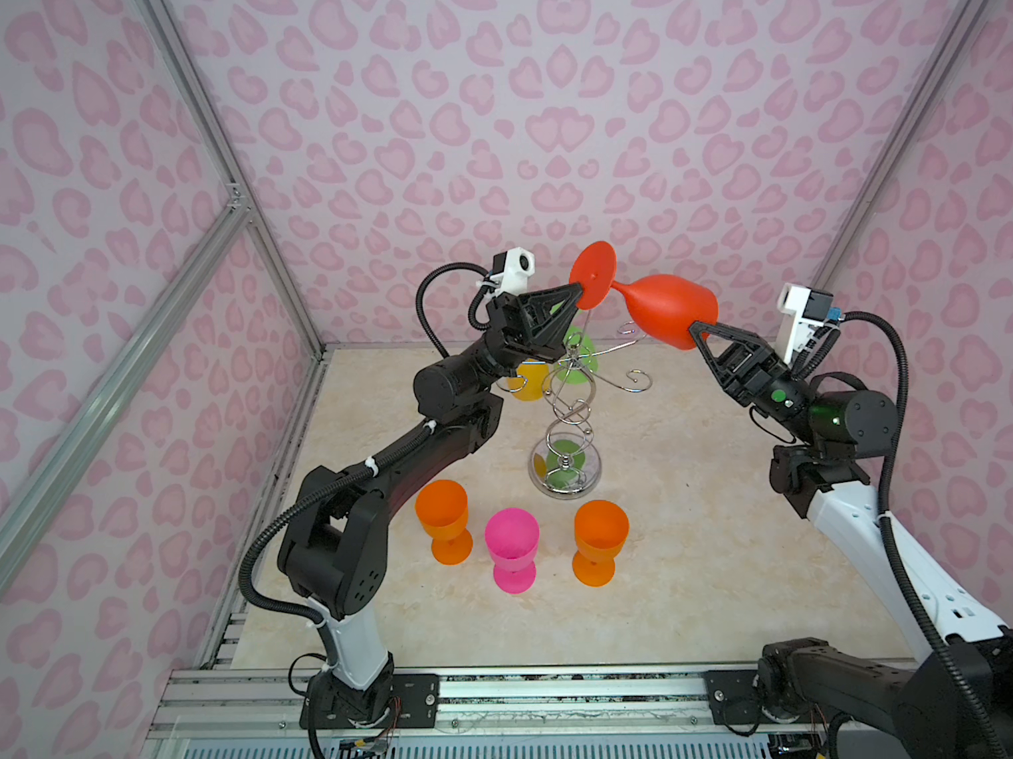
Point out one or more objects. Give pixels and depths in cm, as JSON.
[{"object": "pink wine glass", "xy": [514, 551], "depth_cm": 73.0}]
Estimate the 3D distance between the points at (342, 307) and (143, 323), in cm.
48.3
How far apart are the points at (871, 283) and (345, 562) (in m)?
1.07
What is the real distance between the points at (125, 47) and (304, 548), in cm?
74.9
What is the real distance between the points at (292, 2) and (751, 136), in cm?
78.0
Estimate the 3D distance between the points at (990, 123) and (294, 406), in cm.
138.2
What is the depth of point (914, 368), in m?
0.89
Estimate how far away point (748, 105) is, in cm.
85.6
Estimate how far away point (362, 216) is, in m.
1.00
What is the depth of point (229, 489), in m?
0.94
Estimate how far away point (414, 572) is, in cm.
88.1
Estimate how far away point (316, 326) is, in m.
1.21
